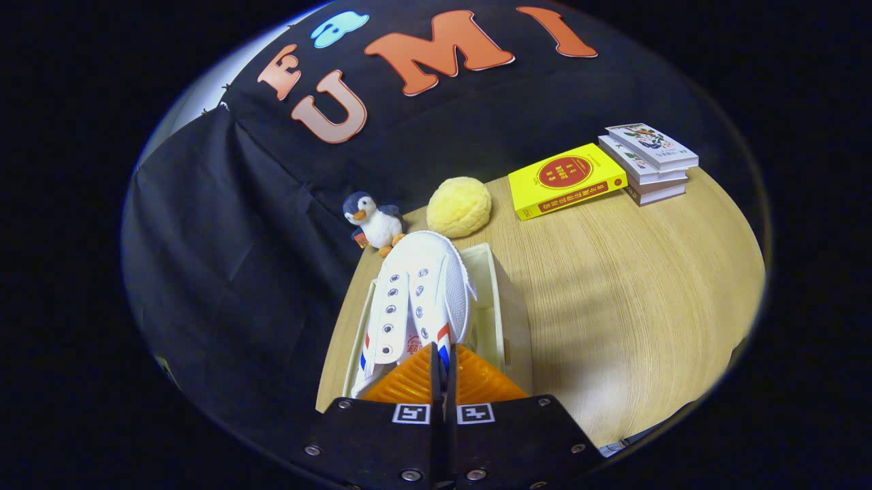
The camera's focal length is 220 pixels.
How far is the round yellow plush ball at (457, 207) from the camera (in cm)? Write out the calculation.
Physical span ≈ 14.6 cm
Endpoints: (427, 207), (490, 207)
Span in the image = 490 − 427 = 63 px
Distance from the camera = focal length × physical span / span in the image = 220 × 14.6 / 63 = 51.0 cm
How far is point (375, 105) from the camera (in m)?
0.547
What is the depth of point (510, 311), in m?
0.225
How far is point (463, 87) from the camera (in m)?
0.475
